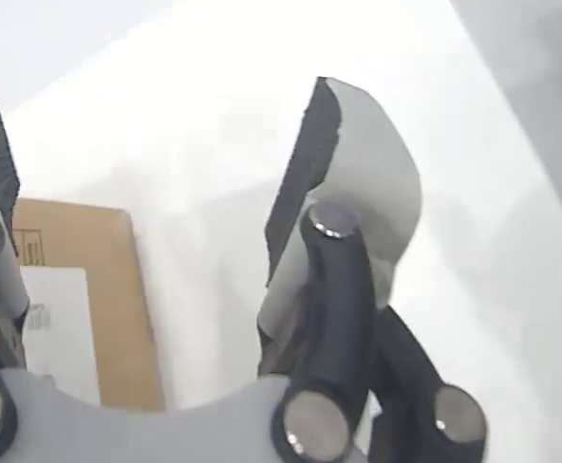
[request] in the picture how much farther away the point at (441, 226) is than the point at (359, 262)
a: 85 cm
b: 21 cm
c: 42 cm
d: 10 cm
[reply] b
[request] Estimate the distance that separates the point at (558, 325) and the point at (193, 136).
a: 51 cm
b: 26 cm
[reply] b
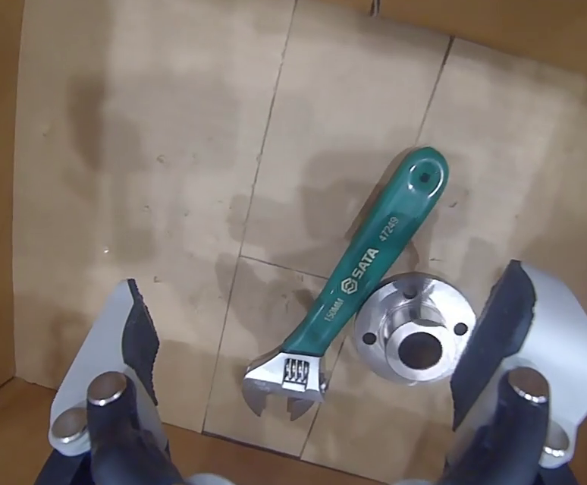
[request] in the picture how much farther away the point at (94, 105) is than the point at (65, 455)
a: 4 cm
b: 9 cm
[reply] b
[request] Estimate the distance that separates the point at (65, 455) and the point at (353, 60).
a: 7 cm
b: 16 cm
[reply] b
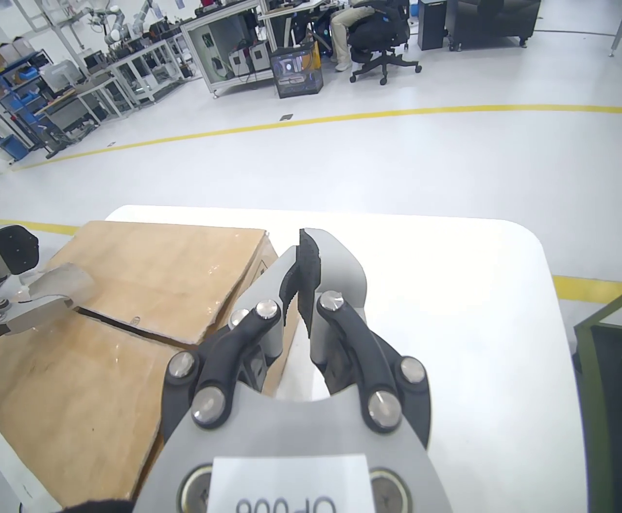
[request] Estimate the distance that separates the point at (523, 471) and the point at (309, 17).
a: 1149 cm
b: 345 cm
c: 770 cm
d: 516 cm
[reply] b
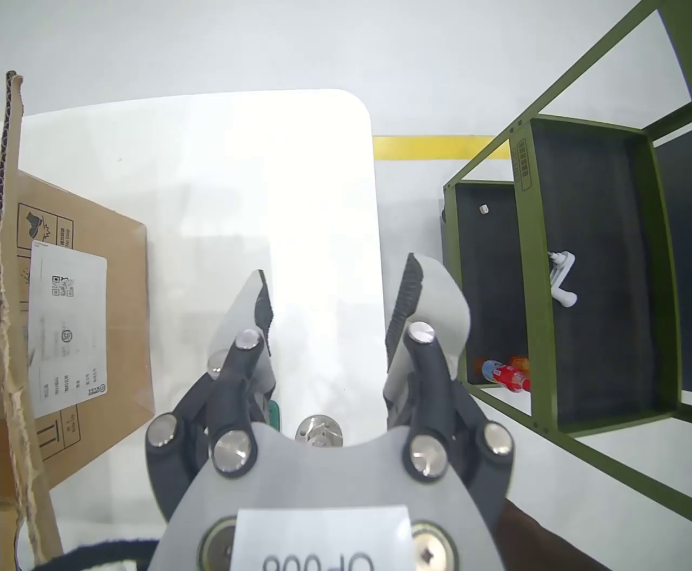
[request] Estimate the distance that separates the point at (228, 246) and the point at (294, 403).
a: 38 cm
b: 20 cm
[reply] b
